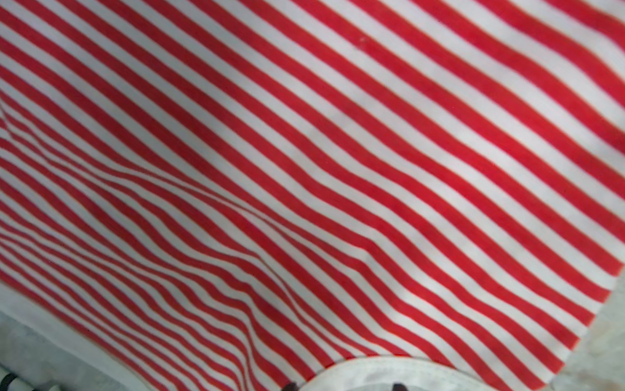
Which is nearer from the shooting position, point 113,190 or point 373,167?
point 373,167

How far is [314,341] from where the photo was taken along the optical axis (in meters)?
0.154

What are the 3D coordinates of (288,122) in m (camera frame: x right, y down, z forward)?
(-0.008, -0.025, 0.127)

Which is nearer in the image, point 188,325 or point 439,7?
point 439,7

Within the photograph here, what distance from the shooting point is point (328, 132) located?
4.84 inches

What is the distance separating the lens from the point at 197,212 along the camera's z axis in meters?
0.152

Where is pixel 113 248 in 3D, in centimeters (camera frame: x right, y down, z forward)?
(-9.4, 2.4, 17.5)

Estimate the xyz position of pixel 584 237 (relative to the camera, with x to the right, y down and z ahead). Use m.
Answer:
(0.091, 0.013, 0.106)

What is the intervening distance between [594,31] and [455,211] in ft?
0.206

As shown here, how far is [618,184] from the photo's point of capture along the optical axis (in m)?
0.099

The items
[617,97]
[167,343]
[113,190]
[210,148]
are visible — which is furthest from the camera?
[167,343]

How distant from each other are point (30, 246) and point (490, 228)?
221 mm

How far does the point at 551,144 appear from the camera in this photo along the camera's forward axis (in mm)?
101

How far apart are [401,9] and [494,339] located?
0.117 meters

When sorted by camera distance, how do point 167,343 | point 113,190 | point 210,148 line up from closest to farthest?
point 210,148, point 113,190, point 167,343

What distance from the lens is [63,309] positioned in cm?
20.0

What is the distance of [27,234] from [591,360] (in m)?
0.261

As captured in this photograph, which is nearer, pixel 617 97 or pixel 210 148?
pixel 617 97

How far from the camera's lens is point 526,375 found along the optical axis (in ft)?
0.419

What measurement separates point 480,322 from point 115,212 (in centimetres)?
16.4

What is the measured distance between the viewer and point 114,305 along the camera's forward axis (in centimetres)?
18.7

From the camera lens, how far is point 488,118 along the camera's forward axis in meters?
0.105

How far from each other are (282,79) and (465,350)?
12.1 centimetres
